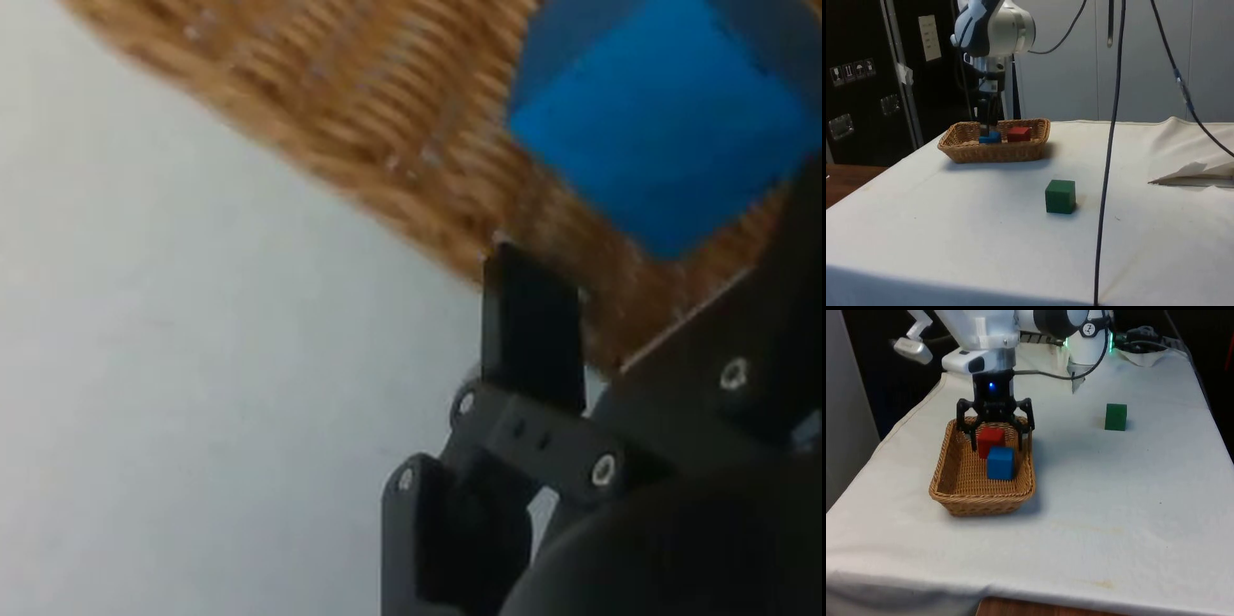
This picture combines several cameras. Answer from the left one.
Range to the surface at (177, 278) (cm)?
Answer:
Depth: 38.6 centimetres.
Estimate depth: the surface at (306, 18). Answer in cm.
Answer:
About 29.2 centimetres.
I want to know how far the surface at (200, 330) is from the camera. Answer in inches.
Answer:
It's roughly 15.6 inches from the lens.
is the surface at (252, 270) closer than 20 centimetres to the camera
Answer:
no
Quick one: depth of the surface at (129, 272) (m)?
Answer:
Maybe 0.388 metres.
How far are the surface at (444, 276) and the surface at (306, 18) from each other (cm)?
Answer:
10.1 centimetres
